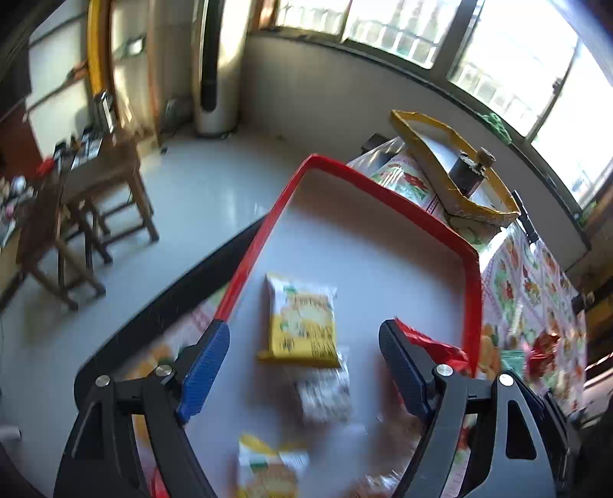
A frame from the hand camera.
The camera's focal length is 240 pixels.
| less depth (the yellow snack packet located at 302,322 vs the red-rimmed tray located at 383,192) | The yellow snack packet. |
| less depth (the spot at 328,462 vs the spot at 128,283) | The spot at 328,462. |
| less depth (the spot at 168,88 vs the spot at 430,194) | The spot at 430,194. |
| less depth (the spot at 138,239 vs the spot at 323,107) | The spot at 138,239. |
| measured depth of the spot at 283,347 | 122 millimeters. |
